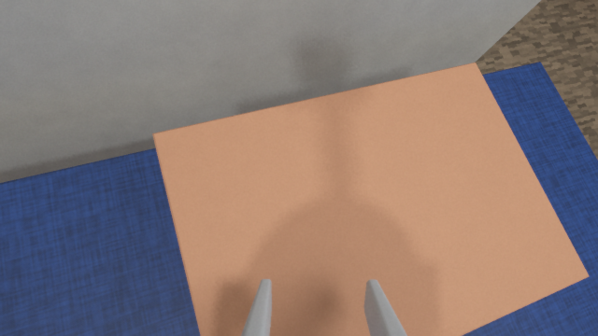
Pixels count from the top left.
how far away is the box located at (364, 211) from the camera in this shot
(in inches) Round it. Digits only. 7
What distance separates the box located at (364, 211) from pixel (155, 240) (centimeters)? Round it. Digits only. 15
